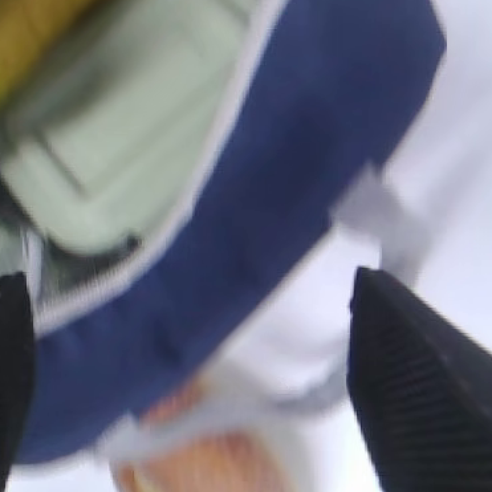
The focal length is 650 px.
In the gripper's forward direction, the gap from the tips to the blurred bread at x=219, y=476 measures 4.1 inches.
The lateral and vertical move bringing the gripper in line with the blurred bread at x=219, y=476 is 0.6 inches to the right and 6.3 inches down.
